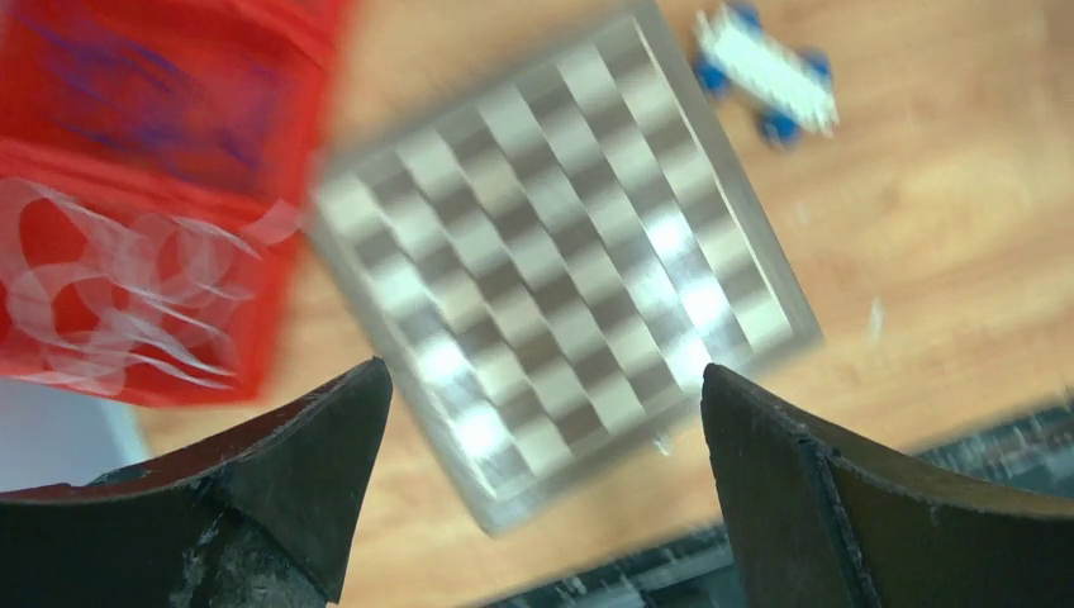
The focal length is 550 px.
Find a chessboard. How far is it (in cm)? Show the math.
Pixel: (546, 240)
Opposite edges: (469, 95), (662, 432)
Size in the image = sqrt((662 - 469)^2 + (432 - 95)^2) = 388 px
Actual size ≈ 27.5 cm
Depth = focal length * actual size / size in the image = 550 * 27.5 / 388 = 39.0 cm
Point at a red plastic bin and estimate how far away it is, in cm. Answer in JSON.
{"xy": [162, 101], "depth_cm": 37.3}
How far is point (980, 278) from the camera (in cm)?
44.3
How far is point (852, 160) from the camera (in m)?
0.43
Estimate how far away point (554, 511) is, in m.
0.42
